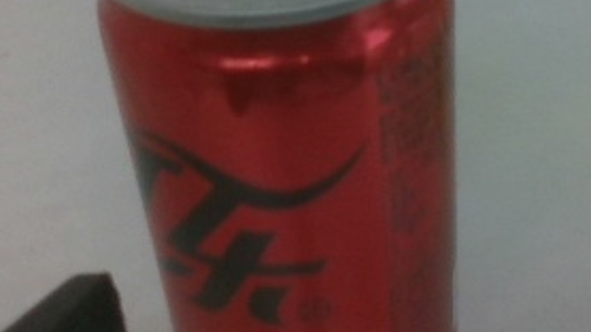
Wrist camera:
How far off is the red can at pixel (281, 164) from whoever took this picture? In cm, please.
Answer:
13.8
What's the spatial distance between point (132, 139) and the red can at pixel (281, 164)? In cm, please.
Answer:
2.8
Does point (254, 154) sit beyond the 30 cm mark from the camera? Reply YES or NO.
Answer:
NO
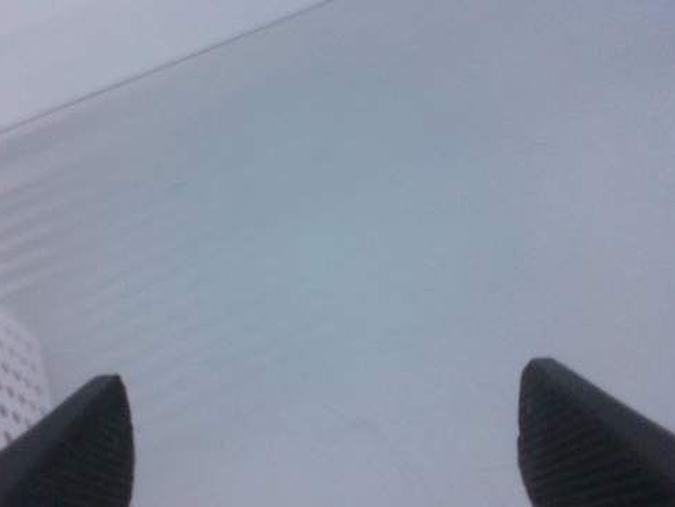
How far off is point (471, 261) from whoever took this picture? In cm, please.
Answer:
46.0
What's the spatial distance between point (470, 193) and point (584, 307)? In cm, please.
Answer:
11.5
Does point (349, 317) sit beyond the 80 cm mark from the camera? Reply YES or NO.
Answer:
NO
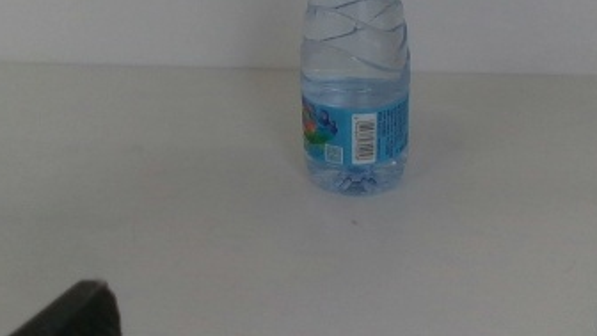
How far off is point (436, 169) from whoever took this picture? In cm, please.
Answer:
52.3
What's the spatial distance between point (494, 38) and point (57, 288)? In cm, please.
Answer:
38.7
Does point (306, 159) sit beyond the 30 cm mark from the camera? Reply YES or NO.
Answer:
YES
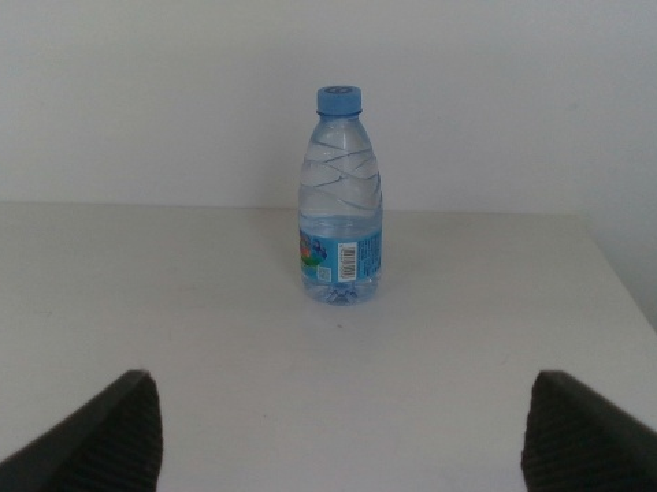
How far off is point (509, 357) from whoever took this picture? In cm, please.
Answer:
44.0
What's the spatial distance between point (631, 457) and point (509, 357)? In cm, please.
Answer:
36.9
Does point (631, 457) sit beyond the 19 cm mark from the camera? Reply YES or NO.
Answer:
NO
